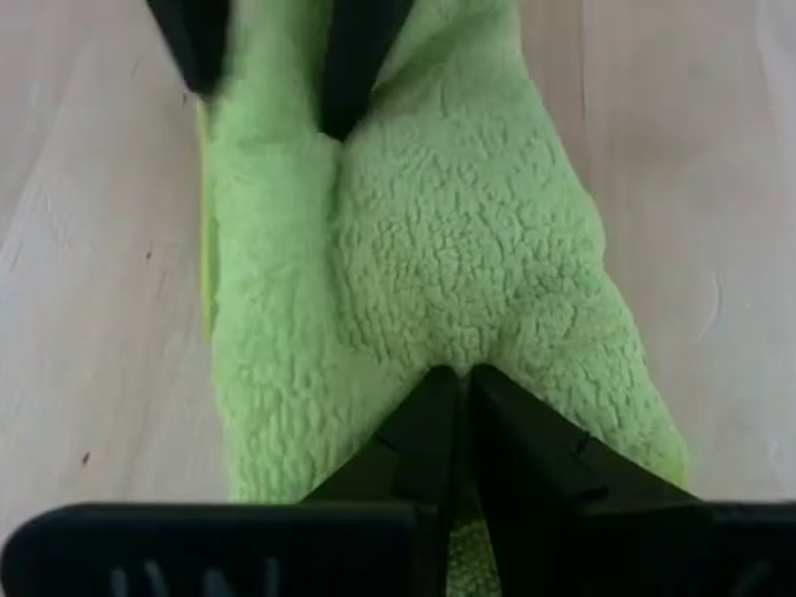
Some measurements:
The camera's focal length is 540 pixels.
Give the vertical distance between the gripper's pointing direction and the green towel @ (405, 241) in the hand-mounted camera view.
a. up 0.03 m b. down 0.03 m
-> a
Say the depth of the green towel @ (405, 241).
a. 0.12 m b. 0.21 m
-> a
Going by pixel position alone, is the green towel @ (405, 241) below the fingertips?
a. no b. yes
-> a
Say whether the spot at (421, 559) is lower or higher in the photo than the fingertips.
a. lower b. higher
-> a
